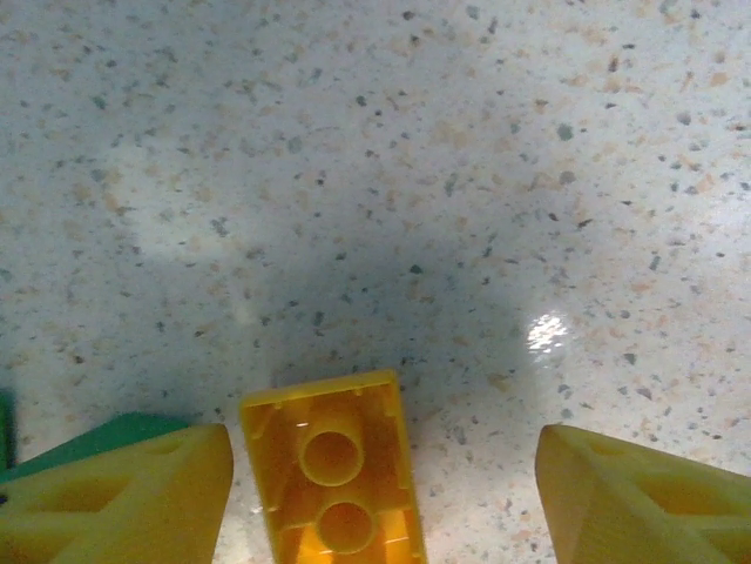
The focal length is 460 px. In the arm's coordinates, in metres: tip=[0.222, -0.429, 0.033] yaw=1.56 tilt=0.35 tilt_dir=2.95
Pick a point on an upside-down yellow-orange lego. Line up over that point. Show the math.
Upside-down yellow-orange lego: at (335, 471)
Where the gripper would land: (380, 437)
Gap right in the picture ≈ -0.010 m
Gap up in the picture ≈ -0.005 m
Picture right, in the arm's axes = (cos(yaw), sin(yaw)) = (cos(1.56), sin(1.56)) = (0.011, 1.000)
Picture up, in the arm's axes = (-sin(yaw), cos(yaw)) = (-1.000, 0.011)
Move = gap right × picture right + gap up × picture up = -0.010 × (0.011, 1.000) + (-0.005) × (-1.000, 0.011) = (0.005, -0.010) m
Goal = tip + move = (0.222, -0.429) + (0.005, -0.010) = (0.227, -0.439) m
Distance to move = √(0.005² + (-0.010)²) = 0.011 m
Lined up before the move (within 0.02 m)? 0.011 < 0.02, so yes
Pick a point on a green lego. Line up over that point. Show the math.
Green lego: at (112, 434)
Where the gripper would land: (380, 437)
Gap right in the picture ≈ -0.060 m
Gap up in the picture ≈ -0.001 m
Picture right, in the arm's axes = (cos(yaw), sin(yaw)) = (cos(1.56), sin(1.56)) = (0.011, 1.000)
Picture up, in the arm's axes = (-sin(yaw), cos(yaw)) = (-1.000, 0.011)
Move = gap right × picture right + gap up × picture up = -0.060 × (0.011, 1.000) + (-0.001) × (-1.000, 0.011) = (0.000, -0.060) m
Goal = tip + move = (0.222, -0.429) + (0.000, -0.060) = (0.222, -0.489) m
Distance to move = √(0.000² + (-0.060)²) = 0.060 m
Lined up before the move (within 0.02 m)? 0.060 ≥ 0.02, so no
